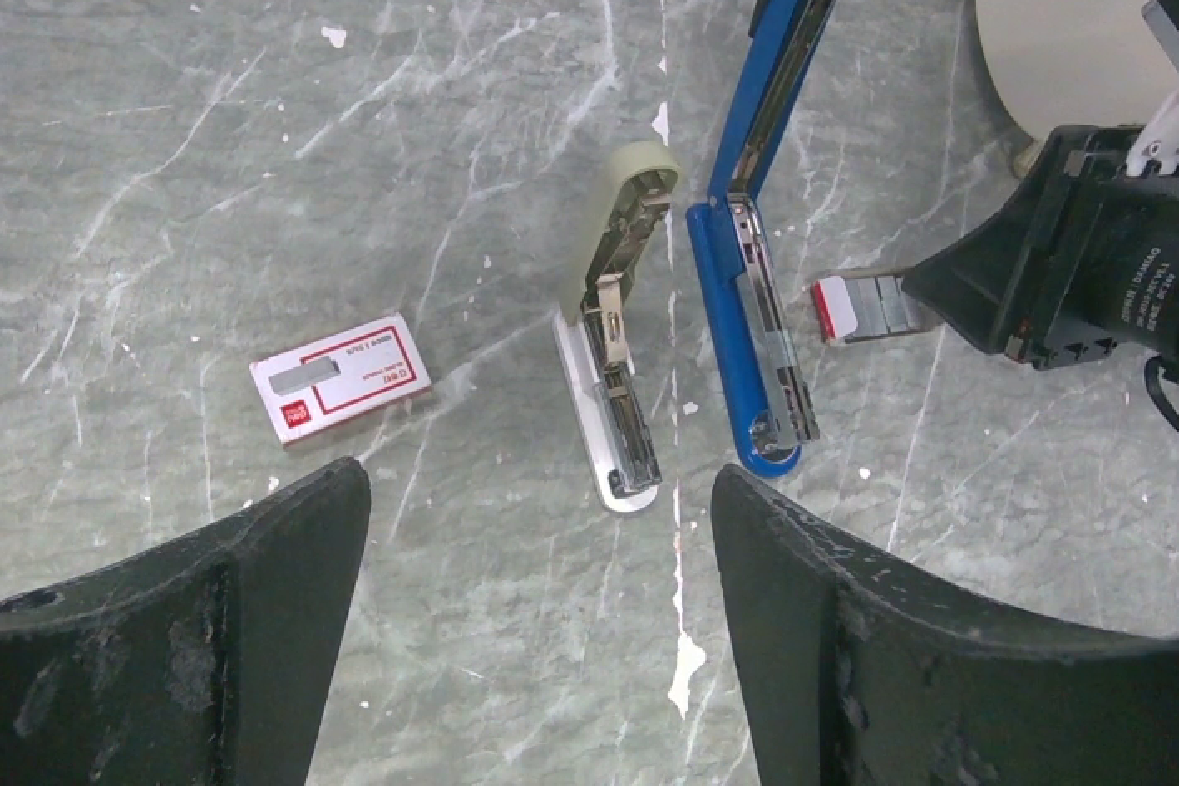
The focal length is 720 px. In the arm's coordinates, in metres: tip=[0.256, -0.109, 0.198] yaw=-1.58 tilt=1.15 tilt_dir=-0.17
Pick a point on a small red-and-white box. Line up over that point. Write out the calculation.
Small red-and-white box: pixel (350, 371)
Going straight down, the gripper lands at: (418, 522)
Offset right in the image ≈ -0.036 m
Offset up in the image ≈ 0.064 m
Image right, in the arm's axes = (cos(yaw), sin(yaw)) = (cos(-1.58), sin(-1.58)) = (-0.009, -1.000)
Image up, in the arm's axes = (-sin(yaw), cos(yaw)) = (1.000, -0.009)
Move = offset right × image right + offset up × image up = -0.036 × (-0.009, -1.000) + 0.064 × (1.000, -0.009) = (0.064, 0.035) m
Target = tip + move = (0.256, -0.109) + (0.064, 0.035) = (0.320, -0.074) m
Length of the move = √(0.064² + 0.035²) = 0.073 m
Lined up already (within 0.02 m)? 0.073 ≥ 0.02, so no
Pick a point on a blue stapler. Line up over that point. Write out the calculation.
Blue stapler: pixel (767, 391)
Going straight down, the gripper lands at: (418, 522)
Offset right in the image ≈ 0.169 m
Offset up in the image ≈ 0.070 m
Image right, in the arm's axes = (cos(yaw), sin(yaw)) = (cos(-1.58), sin(-1.58)) = (-0.009, -1.000)
Image up, in the arm's axes = (-sin(yaw), cos(yaw)) = (1.000, -0.009)
Move = offset right × image right + offset up × image up = 0.169 × (-0.009, -1.000) + 0.070 × (1.000, -0.009) = (0.068, -0.170) m
Target = tip + move = (0.256, -0.109) + (0.068, -0.170) = (0.324, -0.279) m
Length of the move = √(0.068² + (-0.170)²) = 0.183 m
Lined up already (within 0.02 m)? 0.183 ≥ 0.02, so no
